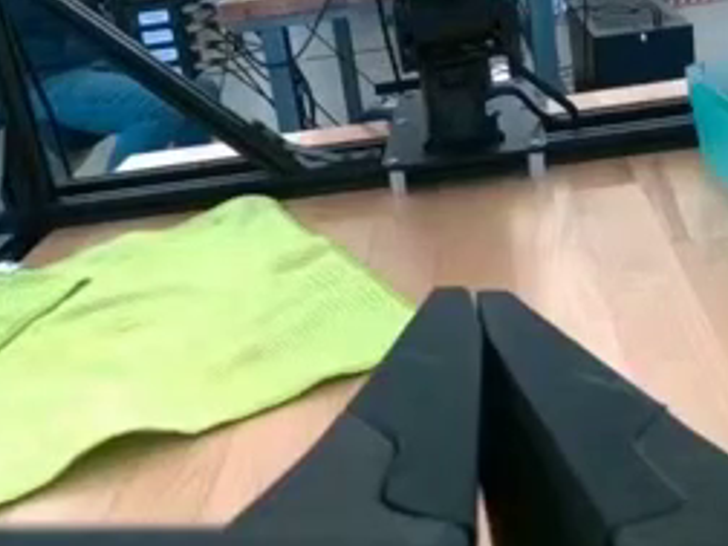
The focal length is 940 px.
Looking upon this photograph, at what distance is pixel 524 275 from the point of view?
561 mm

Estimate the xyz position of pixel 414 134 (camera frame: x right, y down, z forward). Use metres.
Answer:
(0.042, -0.114, 0.761)

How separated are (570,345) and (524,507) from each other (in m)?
0.016

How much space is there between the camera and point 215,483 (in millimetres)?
427

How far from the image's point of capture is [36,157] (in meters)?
0.765

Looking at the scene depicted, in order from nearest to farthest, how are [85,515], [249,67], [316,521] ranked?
[316,521]
[85,515]
[249,67]

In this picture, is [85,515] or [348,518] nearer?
[348,518]

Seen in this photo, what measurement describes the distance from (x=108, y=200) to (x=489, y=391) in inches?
28.59

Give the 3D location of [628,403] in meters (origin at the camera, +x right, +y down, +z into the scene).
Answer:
(0.022, 0.011, 0.078)

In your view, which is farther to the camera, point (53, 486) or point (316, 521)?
point (53, 486)

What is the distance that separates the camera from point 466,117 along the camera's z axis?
71.1 centimetres

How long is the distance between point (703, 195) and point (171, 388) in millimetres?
365

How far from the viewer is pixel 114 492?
437mm

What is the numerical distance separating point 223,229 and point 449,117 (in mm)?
190

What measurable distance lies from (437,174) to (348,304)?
184 millimetres

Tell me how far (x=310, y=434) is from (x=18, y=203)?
0.427 m

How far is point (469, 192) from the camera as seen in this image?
0.700 meters

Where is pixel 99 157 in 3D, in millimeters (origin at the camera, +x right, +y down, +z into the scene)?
(-660, -292, 2360)

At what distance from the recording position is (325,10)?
203.1 cm

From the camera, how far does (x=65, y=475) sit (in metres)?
0.459

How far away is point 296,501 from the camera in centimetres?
6.3

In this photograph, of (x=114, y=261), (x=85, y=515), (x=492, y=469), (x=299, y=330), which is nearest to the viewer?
(x=492, y=469)

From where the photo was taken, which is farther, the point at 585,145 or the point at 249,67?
the point at 249,67
